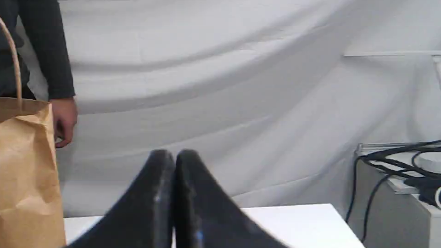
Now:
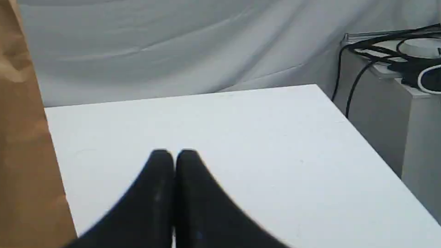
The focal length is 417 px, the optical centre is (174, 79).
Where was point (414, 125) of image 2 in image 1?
[435, 246]
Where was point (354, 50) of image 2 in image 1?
[368, 162]
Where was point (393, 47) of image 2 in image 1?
[408, 161]
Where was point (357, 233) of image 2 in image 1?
out of view
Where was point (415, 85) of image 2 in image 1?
[434, 203]
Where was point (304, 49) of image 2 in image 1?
[319, 158]
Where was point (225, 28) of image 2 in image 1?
[239, 133]
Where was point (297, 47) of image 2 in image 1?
[311, 155]
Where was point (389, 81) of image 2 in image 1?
[406, 196]
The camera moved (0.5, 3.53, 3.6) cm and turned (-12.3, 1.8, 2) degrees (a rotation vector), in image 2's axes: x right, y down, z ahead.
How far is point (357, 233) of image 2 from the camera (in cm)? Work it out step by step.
In image 1: out of view, so can't triangulate
Estimated depth ≈ 39.3 cm
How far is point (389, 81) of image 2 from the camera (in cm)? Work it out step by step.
In image 1: (406, 196)
Lens distortion: small
Without the rotation = (406, 196) rotated by (12.3, -1.8, -2) degrees = (384, 95)
Shift in y = 95 - 81 = 14 px
Pixels from centre = 95 - 79 = 16 px
Depth = (focal length × move down - pixels from centre × move ahead) / shift = (417 × 3.53 - 16 × 3.6) / 14 = (1472.01 - 57.6) / 14 = 1414.41 / 14 = 101.0 cm
